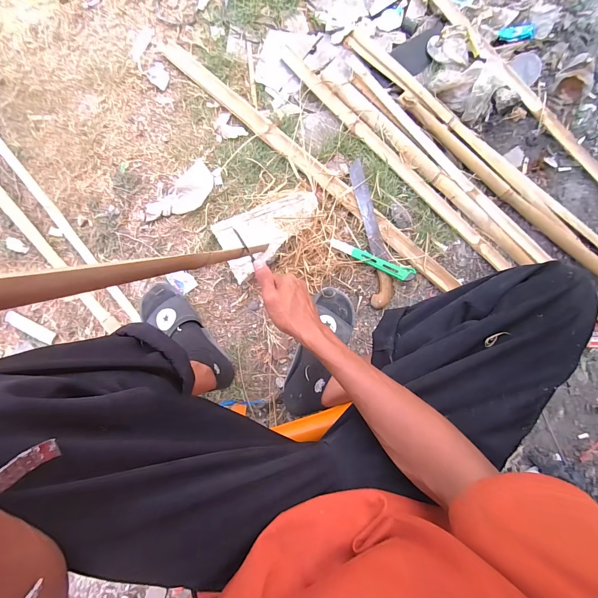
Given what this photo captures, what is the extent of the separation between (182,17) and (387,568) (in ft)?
3.40

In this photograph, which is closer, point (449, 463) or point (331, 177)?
point (449, 463)

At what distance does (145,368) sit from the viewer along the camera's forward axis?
40.3 centimetres

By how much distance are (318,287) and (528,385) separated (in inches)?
16.25

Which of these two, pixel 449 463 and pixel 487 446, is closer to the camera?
pixel 449 463

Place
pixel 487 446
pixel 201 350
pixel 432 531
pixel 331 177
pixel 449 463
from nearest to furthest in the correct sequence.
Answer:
pixel 432 531, pixel 449 463, pixel 487 446, pixel 201 350, pixel 331 177

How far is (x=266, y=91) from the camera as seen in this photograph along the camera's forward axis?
722 millimetres

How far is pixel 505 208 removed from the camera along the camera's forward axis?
685 millimetres

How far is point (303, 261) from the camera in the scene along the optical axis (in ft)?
2.18

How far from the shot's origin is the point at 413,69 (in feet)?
2.38

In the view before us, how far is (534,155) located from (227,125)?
2.362ft

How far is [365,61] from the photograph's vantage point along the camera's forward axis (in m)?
0.72

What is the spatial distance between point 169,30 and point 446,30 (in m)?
0.63

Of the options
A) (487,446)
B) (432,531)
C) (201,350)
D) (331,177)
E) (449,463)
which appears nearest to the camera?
(432,531)

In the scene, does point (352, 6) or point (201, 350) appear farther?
point (352, 6)

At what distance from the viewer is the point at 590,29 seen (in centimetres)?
73.1

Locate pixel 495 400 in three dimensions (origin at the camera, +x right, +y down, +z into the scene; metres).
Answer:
(0.236, 0.122, 0.361)

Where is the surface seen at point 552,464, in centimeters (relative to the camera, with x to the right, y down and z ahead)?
(56.7, 37.2, 66.7)

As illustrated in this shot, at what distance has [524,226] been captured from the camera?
2.262 feet

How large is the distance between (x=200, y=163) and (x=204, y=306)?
0.32 metres

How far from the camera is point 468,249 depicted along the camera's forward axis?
684 mm

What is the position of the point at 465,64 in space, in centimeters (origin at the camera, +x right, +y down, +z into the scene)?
(36.2, -51.0, 67.0)

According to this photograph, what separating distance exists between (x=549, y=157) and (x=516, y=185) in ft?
0.47
